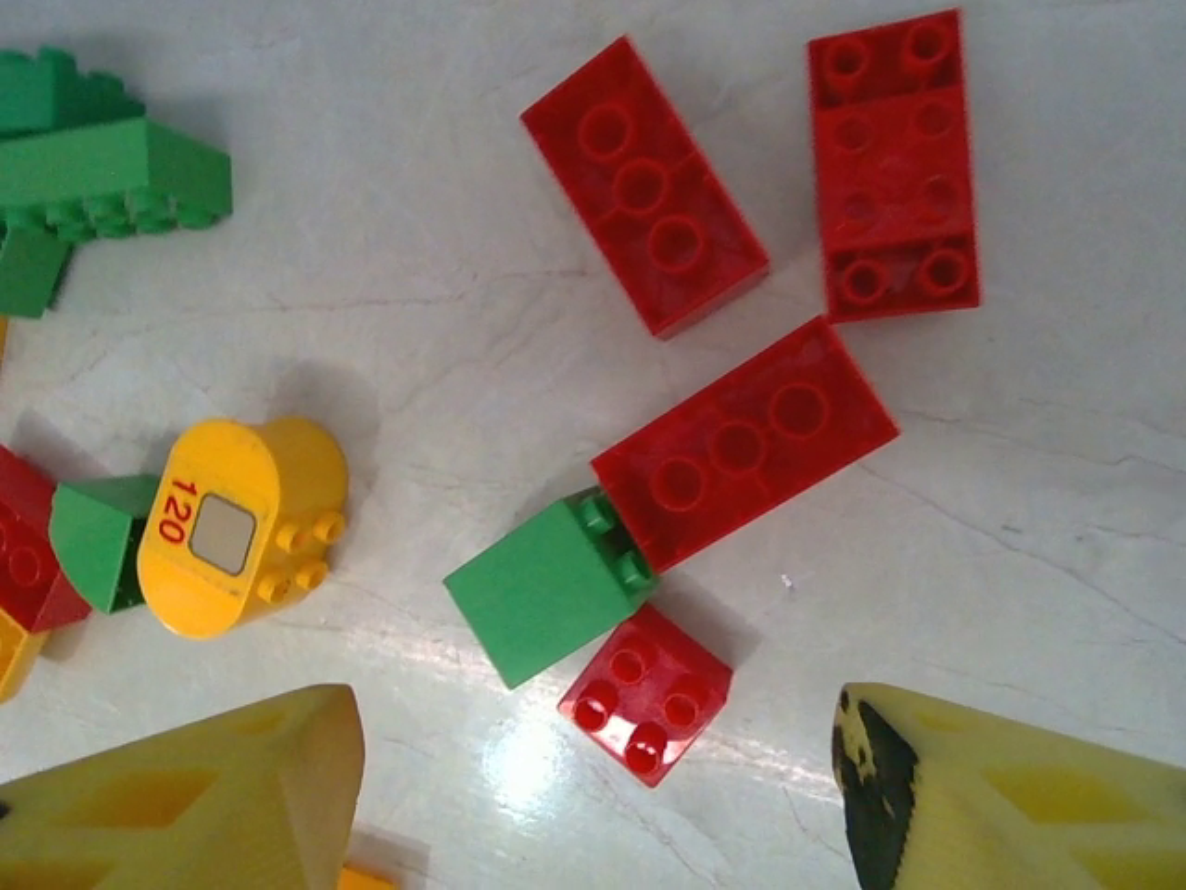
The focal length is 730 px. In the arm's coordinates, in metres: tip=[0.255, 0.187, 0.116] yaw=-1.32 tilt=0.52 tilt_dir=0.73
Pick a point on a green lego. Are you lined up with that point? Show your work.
Green lego: pixel (566, 575)
Where the gripper would land: (693, 577)
Gap right in the image ≈ -0.026 m
Gap up in the image ≈ 0.005 m
Image right, in the arm's axes = (cos(yaw), sin(yaw)) = (cos(-1.32), sin(-1.32)) = (0.248, -0.969)
Image up, in the arm's axes = (-sin(yaw), cos(yaw)) = (0.969, 0.248)
Move = gap right * image right + gap up * image up = -0.026 * (0.248, -0.969) + 0.005 * (0.969, 0.248) = (-0.002, 0.026) m
Target = tip + move = (0.255, 0.187) + (-0.002, 0.026) = (0.253, 0.213) m
Length of the move = sqrt((-0.002)^2 + 0.026^2) = 0.026 m
Lined up (within 0.02 m)? 0.026 >= 0.02, so no
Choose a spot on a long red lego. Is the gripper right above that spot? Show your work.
Long red lego: pixel (643, 190)
Where the gripper would land: (693, 577)
Gap right in the image ≈ -0.008 m
Gap up in the image ≈ 0.095 m
Image right, in the arm's axes = (cos(yaw), sin(yaw)) = (cos(-1.32), sin(-1.32)) = (0.248, -0.969)
Image up, in the arm's axes = (-sin(yaw), cos(yaw)) = (0.969, 0.248)
Move = gap right * image right + gap up * image up = -0.008 * (0.248, -0.969) + 0.095 * (0.969, 0.248) = (0.090, 0.031) m
Target = tip + move = (0.255, 0.187) + (0.090, 0.031) = (0.345, 0.218) m
Length of the move = sqrt(0.090^2 + 0.031^2) = 0.095 m
Lined up (within 0.02 m)? 0.095 >= 0.02, so no
